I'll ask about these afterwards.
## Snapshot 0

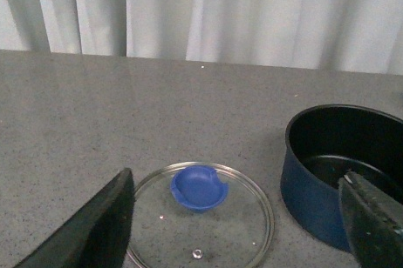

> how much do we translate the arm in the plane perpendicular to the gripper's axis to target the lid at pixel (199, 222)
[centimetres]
1.2 centimetres left and 23.1 centimetres down, roughly.
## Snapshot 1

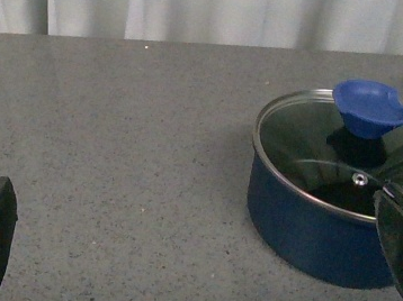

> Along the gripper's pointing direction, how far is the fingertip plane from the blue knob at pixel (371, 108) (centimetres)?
Close to 22.7 centimetres.
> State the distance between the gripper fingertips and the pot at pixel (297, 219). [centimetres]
Close to 26.6 centimetres.
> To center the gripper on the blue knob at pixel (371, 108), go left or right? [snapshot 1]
Right, I think.
